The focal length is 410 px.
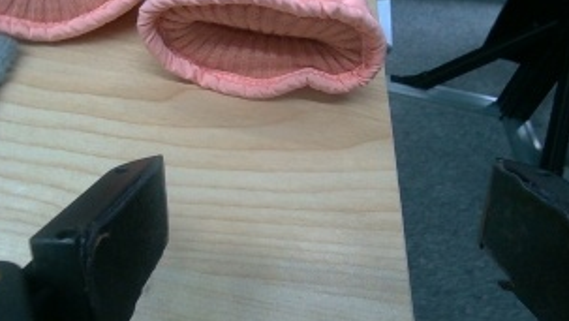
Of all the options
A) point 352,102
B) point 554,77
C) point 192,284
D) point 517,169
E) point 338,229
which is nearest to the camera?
point 517,169

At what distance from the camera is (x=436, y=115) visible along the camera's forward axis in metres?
1.175

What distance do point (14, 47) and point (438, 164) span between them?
1.010 metres

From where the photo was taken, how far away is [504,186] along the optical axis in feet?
0.282

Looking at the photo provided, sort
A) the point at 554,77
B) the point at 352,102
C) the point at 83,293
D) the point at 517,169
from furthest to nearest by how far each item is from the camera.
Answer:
the point at 554,77
the point at 352,102
the point at 517,169
the point at 83,293

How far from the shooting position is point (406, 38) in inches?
56.59

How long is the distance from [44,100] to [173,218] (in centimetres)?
7.9

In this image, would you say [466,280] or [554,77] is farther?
[554,77]

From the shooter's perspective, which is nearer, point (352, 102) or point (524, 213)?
point (524, 213)

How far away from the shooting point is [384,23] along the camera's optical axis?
1429mm

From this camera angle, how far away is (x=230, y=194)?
0.480 ft

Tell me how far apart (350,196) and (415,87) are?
117.3 centimetres

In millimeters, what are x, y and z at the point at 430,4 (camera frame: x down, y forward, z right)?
(-638, 1667, 599)

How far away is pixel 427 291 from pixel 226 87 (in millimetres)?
736

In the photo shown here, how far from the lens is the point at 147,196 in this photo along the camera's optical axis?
8.3cm

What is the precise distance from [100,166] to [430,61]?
4.531 feet

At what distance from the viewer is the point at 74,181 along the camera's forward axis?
0.459 feet

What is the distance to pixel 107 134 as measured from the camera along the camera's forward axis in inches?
6.17

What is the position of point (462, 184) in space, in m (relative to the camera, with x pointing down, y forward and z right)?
(0.061, 1.011, 0.441)

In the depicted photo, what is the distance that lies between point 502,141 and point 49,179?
1.228 m

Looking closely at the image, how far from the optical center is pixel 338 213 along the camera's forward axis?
0.486 ft

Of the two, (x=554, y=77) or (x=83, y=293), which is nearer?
(x=83, y=293)

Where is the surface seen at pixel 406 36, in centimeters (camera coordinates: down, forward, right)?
(-44.1, 145.2, 43.4)
